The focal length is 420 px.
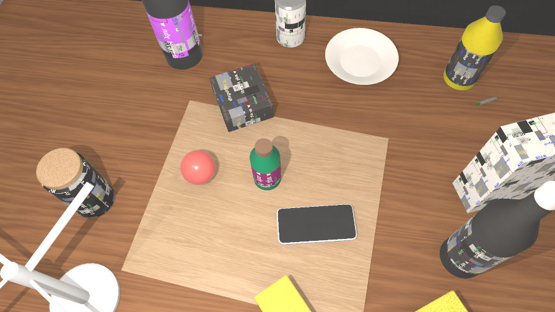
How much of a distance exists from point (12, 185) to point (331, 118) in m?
0.658

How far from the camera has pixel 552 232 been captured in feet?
2.515

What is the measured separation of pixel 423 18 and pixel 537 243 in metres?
1.357

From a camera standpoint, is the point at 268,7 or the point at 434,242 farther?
the point at 268,7

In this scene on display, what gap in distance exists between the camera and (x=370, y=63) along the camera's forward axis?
0.949 m

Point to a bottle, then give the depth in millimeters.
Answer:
(475, 50), 808 millimeters

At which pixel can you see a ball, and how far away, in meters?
(197,167), 0.775 meters

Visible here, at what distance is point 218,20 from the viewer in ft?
3.373

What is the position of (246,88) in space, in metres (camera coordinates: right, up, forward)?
(-0.064, 0.138, 0.870)

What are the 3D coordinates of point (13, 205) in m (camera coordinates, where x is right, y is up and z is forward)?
(-0.513, -0.096, 0.822)

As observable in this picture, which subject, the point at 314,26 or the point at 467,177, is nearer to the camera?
the point at 467,177

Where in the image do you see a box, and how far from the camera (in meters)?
(241, 97), 0.861 meters

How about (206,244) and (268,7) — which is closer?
(206,244)

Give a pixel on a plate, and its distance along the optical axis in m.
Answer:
(362, 56), 0.958 m

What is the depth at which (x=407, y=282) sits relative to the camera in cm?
73.4

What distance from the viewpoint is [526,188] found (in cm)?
73.6

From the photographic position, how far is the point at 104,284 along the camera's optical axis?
0.734 m

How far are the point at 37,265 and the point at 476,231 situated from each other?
0.744 metres

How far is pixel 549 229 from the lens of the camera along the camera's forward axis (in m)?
0.769

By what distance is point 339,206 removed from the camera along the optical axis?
79.0 cm

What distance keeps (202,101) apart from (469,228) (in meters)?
0.580
